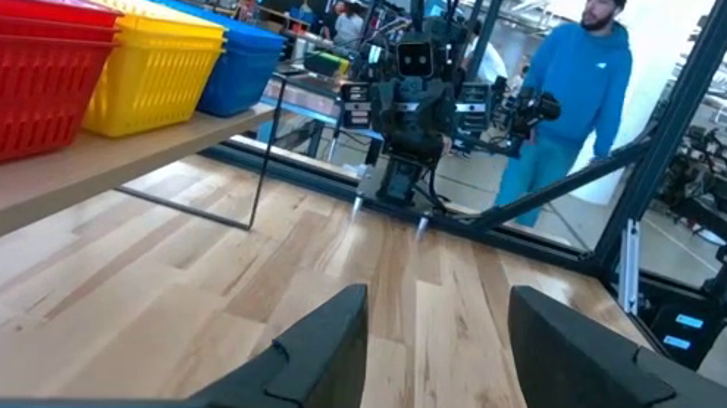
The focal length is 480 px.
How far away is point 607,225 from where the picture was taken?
756mm

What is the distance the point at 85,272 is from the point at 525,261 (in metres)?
0.59

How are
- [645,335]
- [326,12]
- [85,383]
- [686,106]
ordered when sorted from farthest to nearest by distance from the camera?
[326,12]
[686,106]
[645,335]
[85,383]

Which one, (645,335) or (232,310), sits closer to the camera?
(232,310)

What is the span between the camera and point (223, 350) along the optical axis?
36.5cm

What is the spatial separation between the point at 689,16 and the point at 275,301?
13.485ft

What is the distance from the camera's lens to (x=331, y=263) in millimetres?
549

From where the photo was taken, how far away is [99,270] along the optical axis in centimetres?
41.5

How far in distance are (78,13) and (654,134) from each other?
74.1 cm

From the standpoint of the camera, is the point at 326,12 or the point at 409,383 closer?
the point at 409,383

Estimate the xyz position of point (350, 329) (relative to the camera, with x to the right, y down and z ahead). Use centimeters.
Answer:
(-0.2, 2.2, 8.1)

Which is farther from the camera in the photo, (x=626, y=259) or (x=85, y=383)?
(x=626, y=259)

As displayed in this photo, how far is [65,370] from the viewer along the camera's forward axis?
0.31 m

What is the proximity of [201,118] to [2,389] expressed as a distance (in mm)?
218

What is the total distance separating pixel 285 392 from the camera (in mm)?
60

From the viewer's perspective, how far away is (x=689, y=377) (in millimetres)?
60

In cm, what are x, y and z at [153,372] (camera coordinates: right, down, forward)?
(-14.0, 11.3, 32.6)

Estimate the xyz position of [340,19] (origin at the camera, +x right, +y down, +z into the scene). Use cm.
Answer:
(-17.6, -144.7, 383.4)

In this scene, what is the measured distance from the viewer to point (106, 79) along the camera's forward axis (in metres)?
0.26

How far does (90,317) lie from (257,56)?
0.24 metres

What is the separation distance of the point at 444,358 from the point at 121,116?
321mm

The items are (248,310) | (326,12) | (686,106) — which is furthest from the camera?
(326,12)

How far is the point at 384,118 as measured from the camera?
695mm
